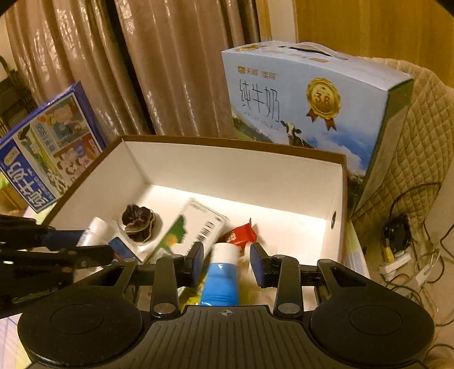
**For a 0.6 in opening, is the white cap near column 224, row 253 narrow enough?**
No

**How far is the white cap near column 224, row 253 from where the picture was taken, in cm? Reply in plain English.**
The camera is separated from the white cap near column 224, row 253 by 21.8 cm.

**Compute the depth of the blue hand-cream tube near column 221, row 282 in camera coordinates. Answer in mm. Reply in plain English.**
The estimated depth of the blue hand-cream tube near column 221, row 282 from the camera is 200 mm.

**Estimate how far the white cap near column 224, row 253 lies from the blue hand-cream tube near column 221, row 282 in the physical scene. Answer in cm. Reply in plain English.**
The direct distance between the blue hand-cream tube near column 221, row 282 and the white cap near column 224, row 253 works out to 3.2 cm.

